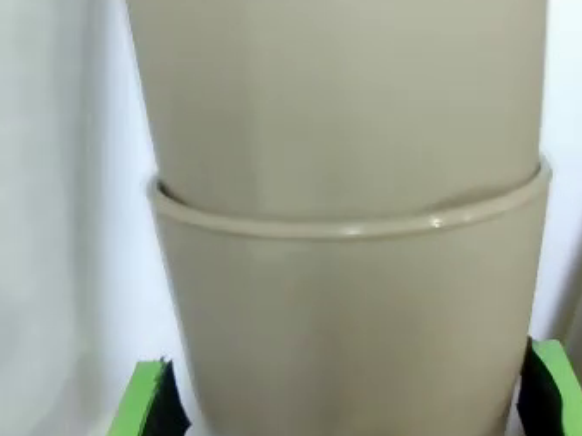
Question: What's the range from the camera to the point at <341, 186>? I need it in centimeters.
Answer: 9cm

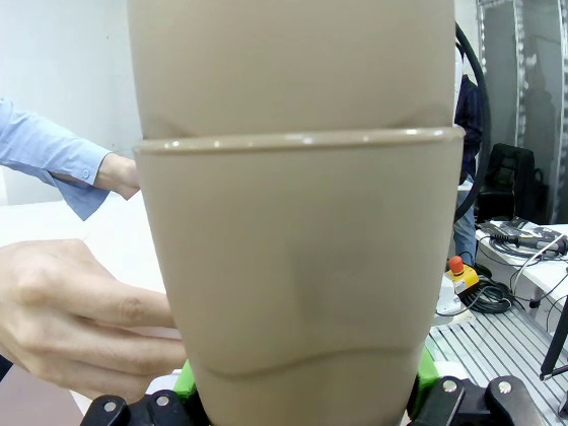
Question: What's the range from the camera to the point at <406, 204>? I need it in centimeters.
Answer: 7cm

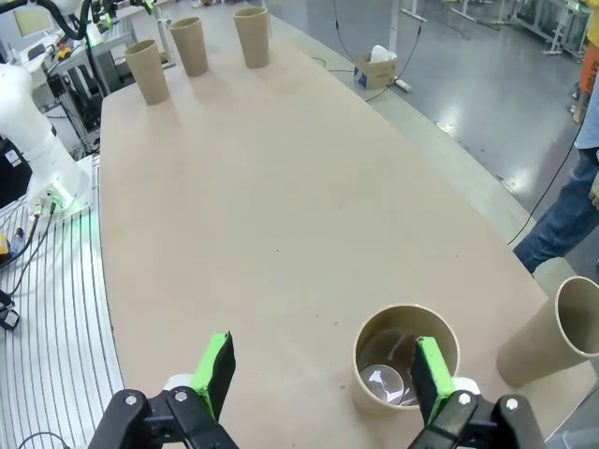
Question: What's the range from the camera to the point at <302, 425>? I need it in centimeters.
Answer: 35cm

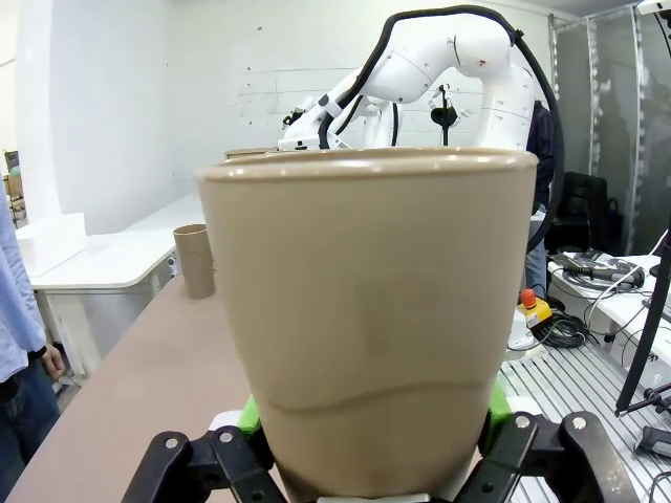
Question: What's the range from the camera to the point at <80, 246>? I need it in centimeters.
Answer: 128cm

